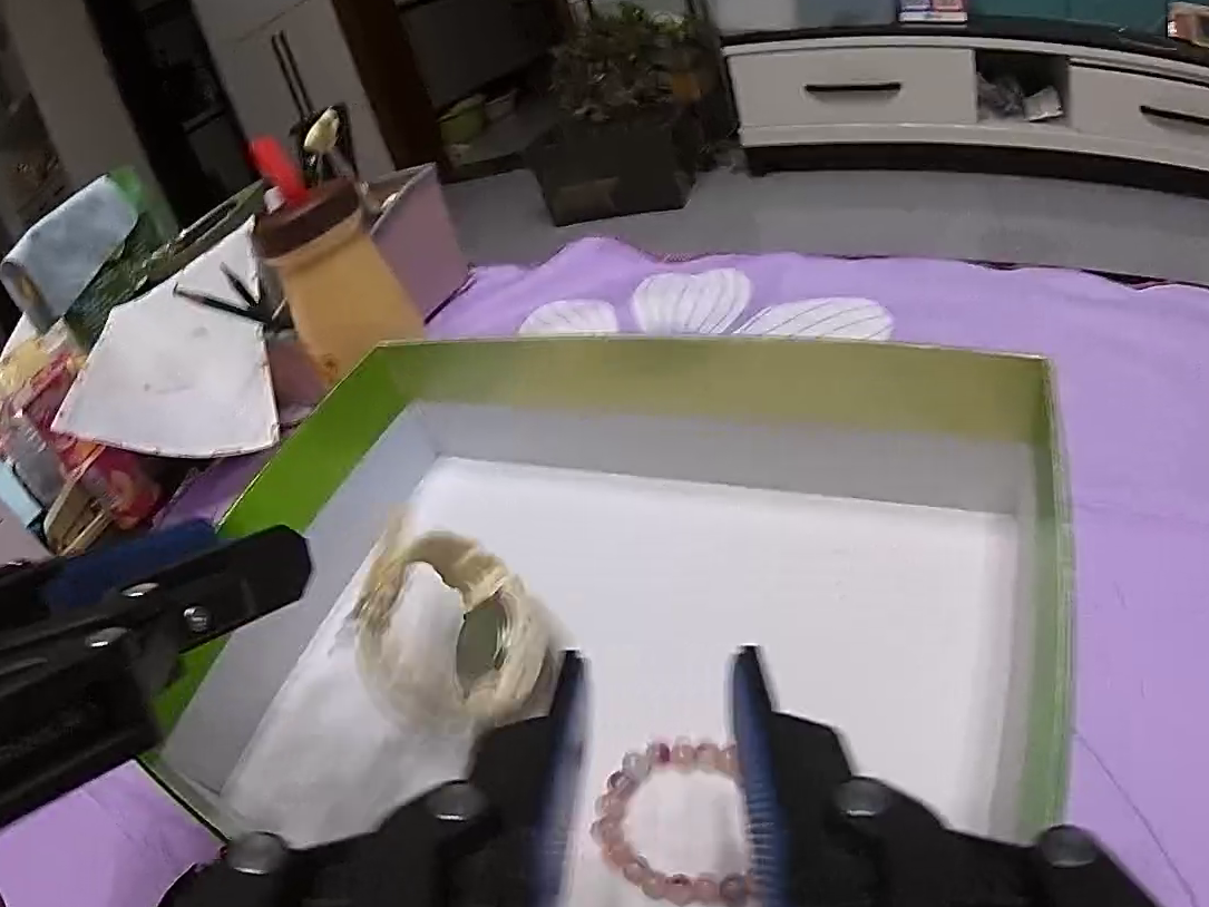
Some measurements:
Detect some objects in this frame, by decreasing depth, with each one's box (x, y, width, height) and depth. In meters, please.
green potted plant: [650, 12, 60, 95], 1.565 m
green potted plant: [527, 4, 174, 221], 1.517 m
white paper sheet: [55, 221, 224, 238], 0.366 m
orange jar: [253, 178, 172, 209], 0.324 m

